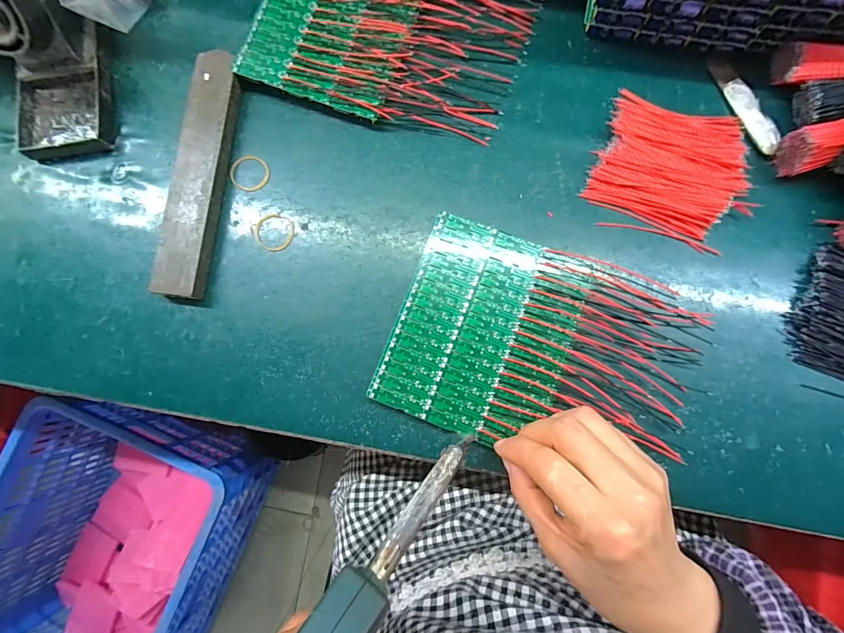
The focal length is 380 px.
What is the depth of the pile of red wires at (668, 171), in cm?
29.5
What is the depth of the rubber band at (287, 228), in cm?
30.6
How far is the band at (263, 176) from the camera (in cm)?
31.2
